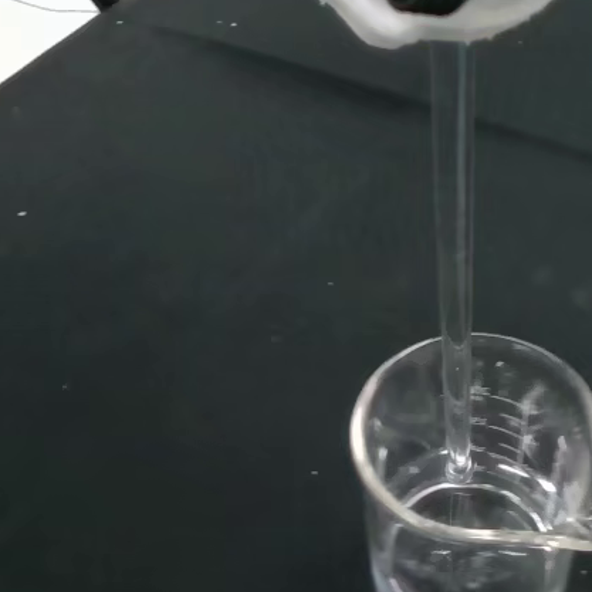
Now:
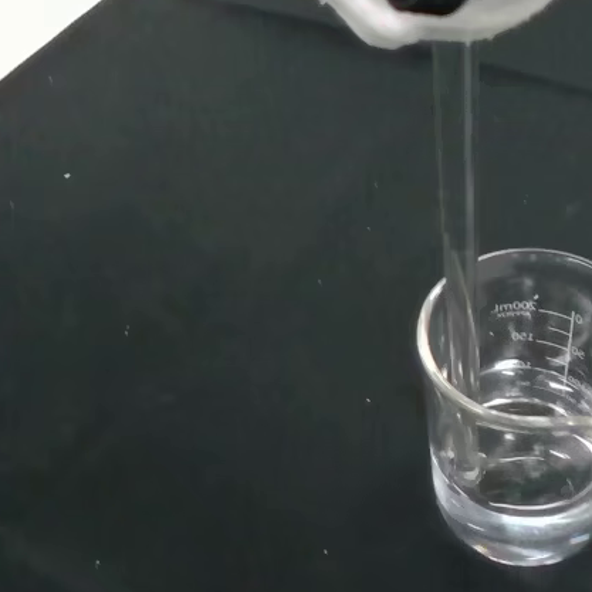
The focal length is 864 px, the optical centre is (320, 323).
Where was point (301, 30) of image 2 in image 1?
[277, 70]
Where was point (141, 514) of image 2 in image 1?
[62, 589]
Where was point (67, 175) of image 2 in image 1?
[24, 211]
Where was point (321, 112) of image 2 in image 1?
[291, 158]
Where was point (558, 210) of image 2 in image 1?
[528, 274]
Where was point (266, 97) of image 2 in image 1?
[235, 138]
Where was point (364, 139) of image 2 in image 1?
[332, 188]
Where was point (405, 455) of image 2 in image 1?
[349, 535]
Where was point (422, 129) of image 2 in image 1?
[393, 181]
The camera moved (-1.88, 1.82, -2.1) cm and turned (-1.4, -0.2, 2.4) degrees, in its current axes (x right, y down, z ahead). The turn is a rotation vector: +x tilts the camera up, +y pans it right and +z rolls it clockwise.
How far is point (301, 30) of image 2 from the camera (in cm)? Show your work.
Match in image 1: (277, 70)
Lens distortion: small
Without the rotation = (277, 70) rotated by (1.4, 0.2, -2.4) degrees = (269, 49)
Parallax in x = 269 − 301 = -32 px
Pixels from centre = 269 − 320 = -51 px
Depth = (focal length × move right − pixels from centre × move ahead) ÷ parallax = (864 × (-1.88) − (-51) × (-2.1)) ÷ (-32) = (-1624.32 − 107.1) ÷ (-32) = -1731.42 ÷ (-32) = 54.1 cm
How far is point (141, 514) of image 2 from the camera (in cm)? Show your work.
Match in image 1: (62, 589)
Lens distortion: small
Without the rotation = (62, 589) rotated by (1.4, 0.2, -2.4) degrees = (78, 576)
Parallax in x = 78 − 141 = -63 px
Pixels from centre = 78 − 320 = -242 px
Depth = (focal length × move right − pixels from centre × move ahead) ÷ parallax = (864 × (-1.88) − (-242) × (-2.1)) ÷ (-63) = (-1624.32 − 508.2) ÷ (-63) = -2132.52 ÷ (-63) = 33.8 cm
